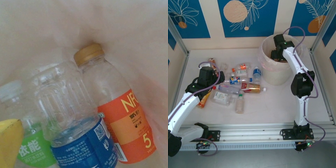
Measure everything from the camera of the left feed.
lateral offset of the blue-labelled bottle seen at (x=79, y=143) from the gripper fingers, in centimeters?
Left by 1.5 cm

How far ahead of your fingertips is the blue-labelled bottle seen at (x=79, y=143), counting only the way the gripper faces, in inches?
1.6 in

